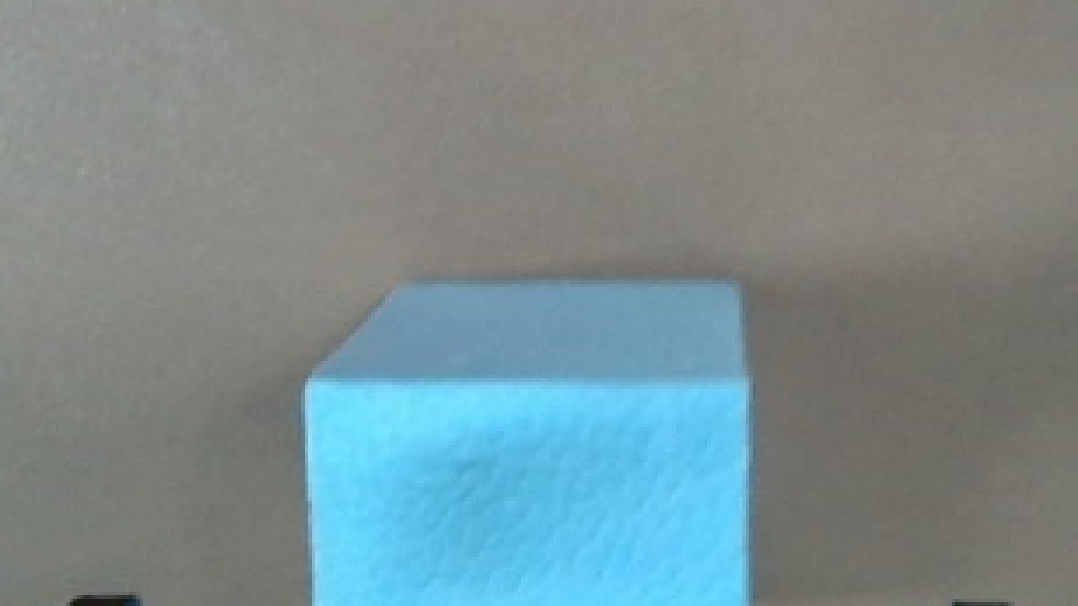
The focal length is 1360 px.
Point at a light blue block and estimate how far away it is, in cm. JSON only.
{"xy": [530, 450], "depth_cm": 17.5}
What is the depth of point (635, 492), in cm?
17.5
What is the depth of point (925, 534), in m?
0.24
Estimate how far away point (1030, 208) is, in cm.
23.1
